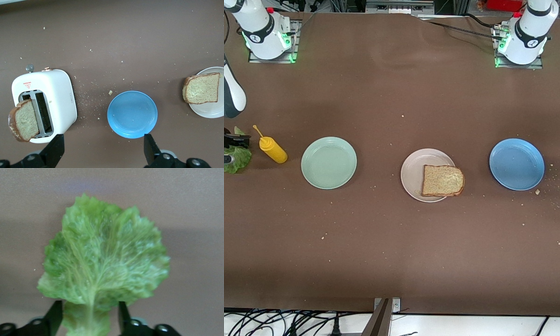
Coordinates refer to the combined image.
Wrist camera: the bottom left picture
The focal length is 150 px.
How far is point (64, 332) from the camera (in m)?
0.176
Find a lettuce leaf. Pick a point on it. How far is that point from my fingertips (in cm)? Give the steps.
Where the fingertips would meet: at (91, 308), depth ≈ 16.4 cm
Lettuce leaf: at (104, 267), depth ≈ 12.5 cm
Ahead = object depth − fingertip depth = 12.5 − 16.4 = -3.9 cm
Right of the fingertips ≈ 1.4 cm
Down from the fingertips ≈ -4.9 cm
Distance = √(ahead² + right² + down²) = √((-3.9)² + 1.4² + (-4.9)²) = 6.4 cm
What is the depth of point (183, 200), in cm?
13.5
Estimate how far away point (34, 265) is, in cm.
14.9
